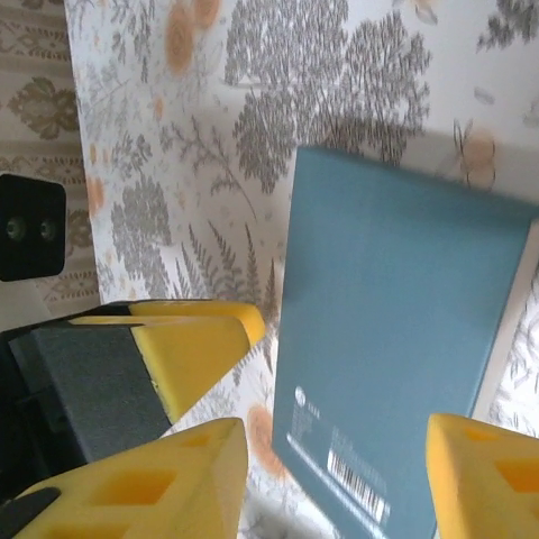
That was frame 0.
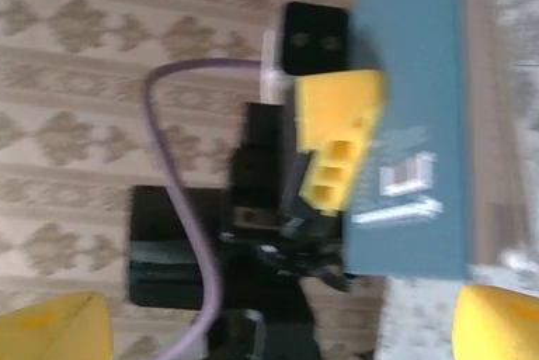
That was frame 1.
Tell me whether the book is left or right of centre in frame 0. Right
